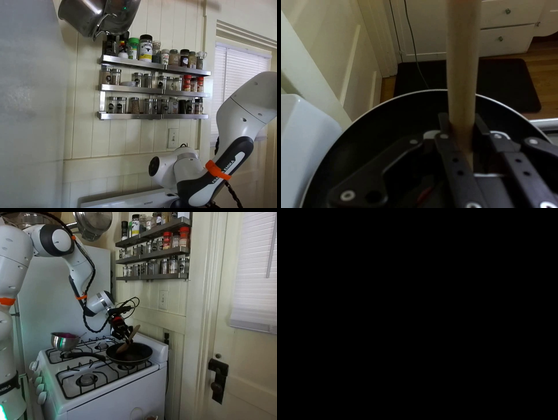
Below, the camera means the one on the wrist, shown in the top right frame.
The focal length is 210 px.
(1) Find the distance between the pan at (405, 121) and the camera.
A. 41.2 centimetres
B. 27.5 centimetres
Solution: B
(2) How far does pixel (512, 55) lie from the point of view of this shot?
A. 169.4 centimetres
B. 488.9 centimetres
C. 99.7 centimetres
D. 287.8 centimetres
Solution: A
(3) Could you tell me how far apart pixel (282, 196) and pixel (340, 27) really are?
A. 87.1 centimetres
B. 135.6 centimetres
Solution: A
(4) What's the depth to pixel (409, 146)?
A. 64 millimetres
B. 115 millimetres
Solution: B
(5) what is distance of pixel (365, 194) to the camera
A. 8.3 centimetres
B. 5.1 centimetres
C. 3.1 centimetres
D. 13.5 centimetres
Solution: A
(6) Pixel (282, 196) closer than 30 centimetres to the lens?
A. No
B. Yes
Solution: B
